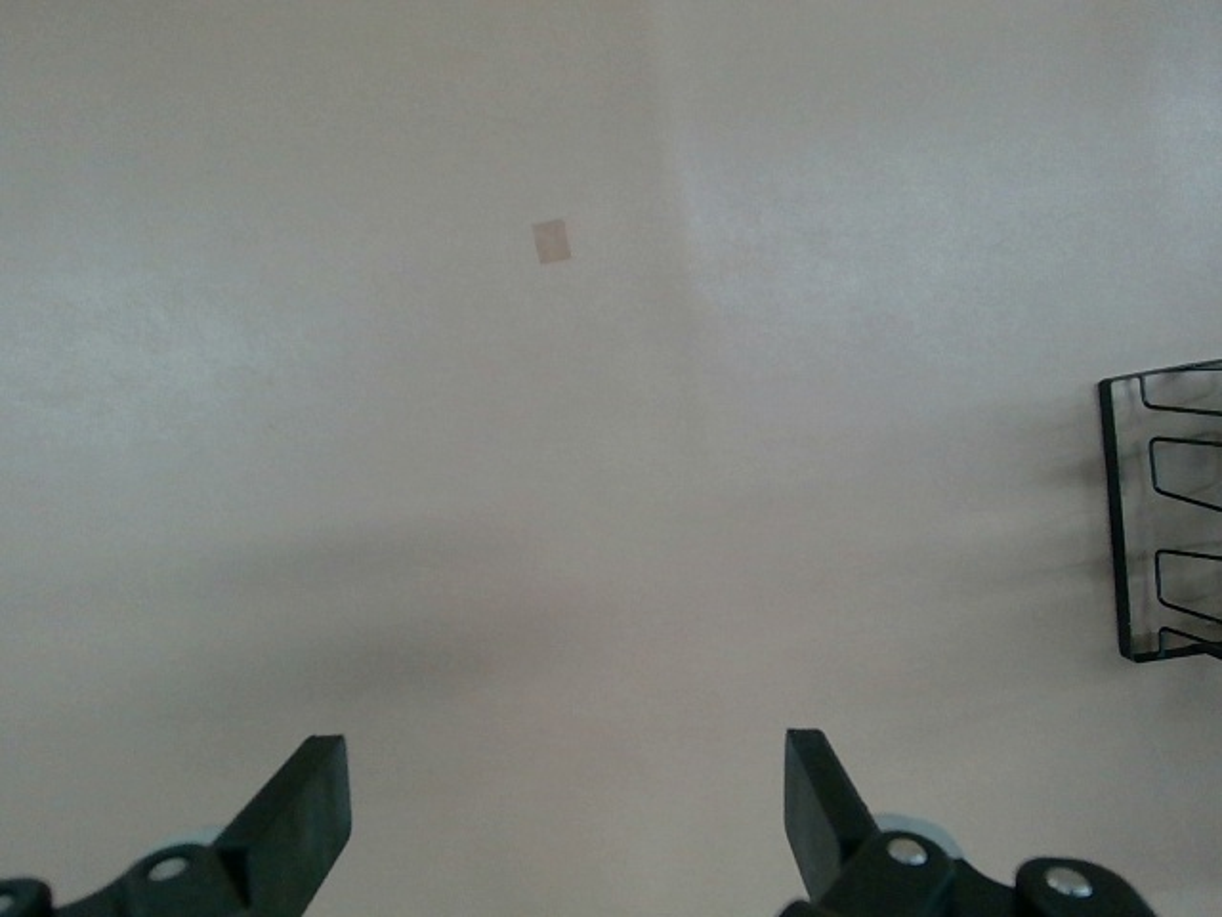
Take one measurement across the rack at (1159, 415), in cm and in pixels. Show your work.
Physical span ≈ 22.9 cm
Opposite edges: (1159, 369), (1159, 658)
Span in pixels = 658 - 369 = 289 px
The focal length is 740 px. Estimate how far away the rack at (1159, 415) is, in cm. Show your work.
Depth = focal length × physical span / span in pixels = 740 × 22.9 / 289 = 58.6 cm
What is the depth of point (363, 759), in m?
0.588
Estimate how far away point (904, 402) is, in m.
0.564
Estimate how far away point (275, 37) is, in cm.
52.6
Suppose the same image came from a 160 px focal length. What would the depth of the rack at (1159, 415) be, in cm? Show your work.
Depth = focal length × physical span / span in pixels = 160 × 22.9 / 289 = 12.7 cm
